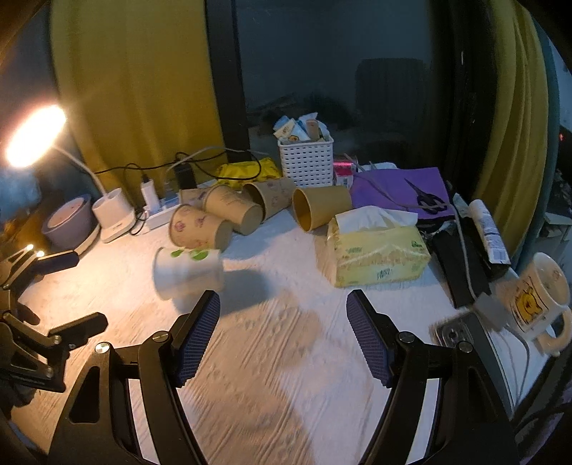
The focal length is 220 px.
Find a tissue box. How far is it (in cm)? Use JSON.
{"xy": [396, 254], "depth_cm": 22.8}
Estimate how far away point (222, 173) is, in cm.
42.9
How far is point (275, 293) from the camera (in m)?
0.265
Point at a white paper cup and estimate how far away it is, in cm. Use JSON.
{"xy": [181, 272], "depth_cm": 23.1}
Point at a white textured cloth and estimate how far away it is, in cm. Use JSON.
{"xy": [285, 388], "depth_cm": 17.3}
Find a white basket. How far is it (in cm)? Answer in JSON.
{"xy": [308, 164], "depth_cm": 38.6}
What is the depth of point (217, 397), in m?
0.166
